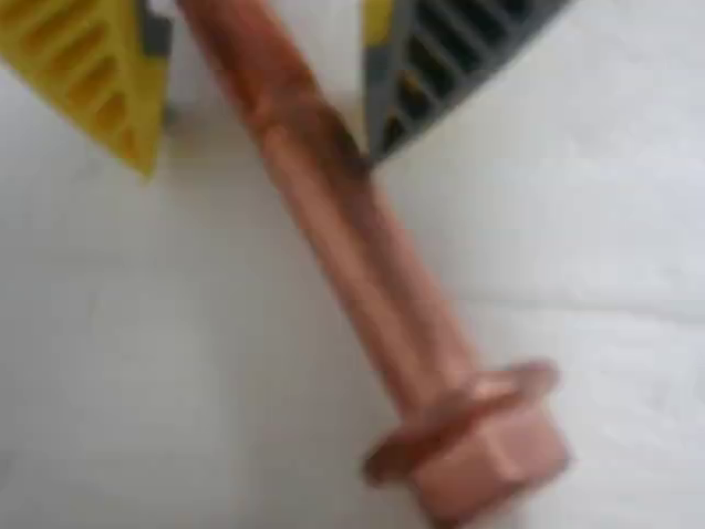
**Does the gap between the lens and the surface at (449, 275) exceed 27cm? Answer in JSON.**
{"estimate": false}

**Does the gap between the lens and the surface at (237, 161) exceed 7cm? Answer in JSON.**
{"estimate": true}

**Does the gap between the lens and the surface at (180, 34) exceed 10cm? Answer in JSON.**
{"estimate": true}

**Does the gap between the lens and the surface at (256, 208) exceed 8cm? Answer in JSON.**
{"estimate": true}

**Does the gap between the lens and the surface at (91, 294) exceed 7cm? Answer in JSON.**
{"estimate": true}

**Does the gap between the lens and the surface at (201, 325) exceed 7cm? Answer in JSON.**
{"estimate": true}

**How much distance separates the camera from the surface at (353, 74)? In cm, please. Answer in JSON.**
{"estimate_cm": 13.2}

